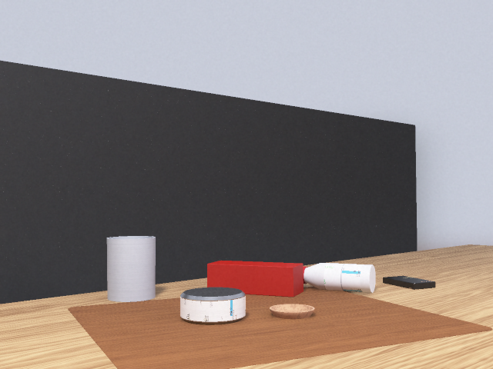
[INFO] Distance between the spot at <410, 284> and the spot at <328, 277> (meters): 0.15 m
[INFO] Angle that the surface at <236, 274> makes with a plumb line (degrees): 0°
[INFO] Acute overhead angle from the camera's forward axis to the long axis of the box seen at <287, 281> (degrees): 68°
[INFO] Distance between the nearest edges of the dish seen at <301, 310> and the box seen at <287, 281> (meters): 0.11 m
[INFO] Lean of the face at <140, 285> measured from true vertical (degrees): 1°
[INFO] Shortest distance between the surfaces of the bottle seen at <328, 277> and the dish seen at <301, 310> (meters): 0.17 m
